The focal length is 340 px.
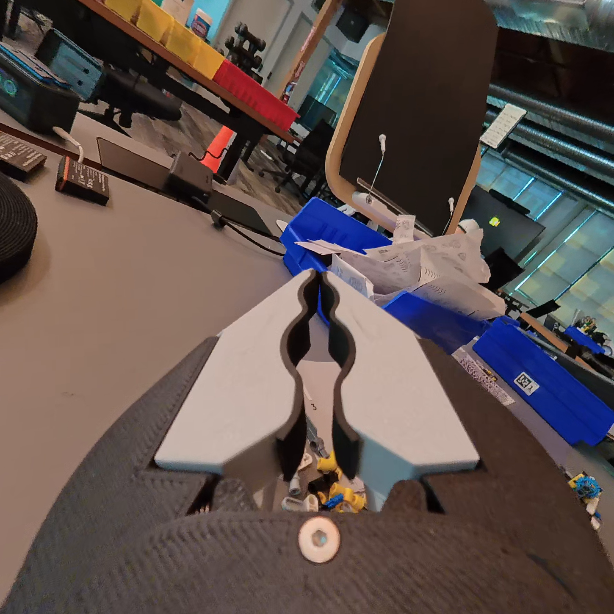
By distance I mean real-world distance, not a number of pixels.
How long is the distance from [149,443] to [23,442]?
12.9cm

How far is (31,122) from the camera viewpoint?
37.2 cm

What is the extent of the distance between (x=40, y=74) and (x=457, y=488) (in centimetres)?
49.7

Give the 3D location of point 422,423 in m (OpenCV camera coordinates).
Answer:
(0.025, 0.025, 0.071)

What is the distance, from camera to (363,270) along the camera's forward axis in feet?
1.48

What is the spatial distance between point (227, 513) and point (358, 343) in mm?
53

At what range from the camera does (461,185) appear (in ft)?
2.08

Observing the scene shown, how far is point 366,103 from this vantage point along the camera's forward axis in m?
0.47

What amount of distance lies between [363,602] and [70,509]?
0.05 meters

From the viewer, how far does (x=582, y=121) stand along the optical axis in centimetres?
417.7

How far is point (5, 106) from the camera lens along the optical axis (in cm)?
37.3

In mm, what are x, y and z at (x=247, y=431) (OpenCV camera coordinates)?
(-12, 26, 71)

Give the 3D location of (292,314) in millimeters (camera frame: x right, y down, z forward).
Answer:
(-4, 2, 106)

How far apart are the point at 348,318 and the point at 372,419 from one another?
3.8 cm

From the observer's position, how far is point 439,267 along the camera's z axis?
0.41 meters

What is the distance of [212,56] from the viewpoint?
142.8 cm

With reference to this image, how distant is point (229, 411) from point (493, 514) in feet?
0.17

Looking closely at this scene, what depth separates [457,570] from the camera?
0.05m
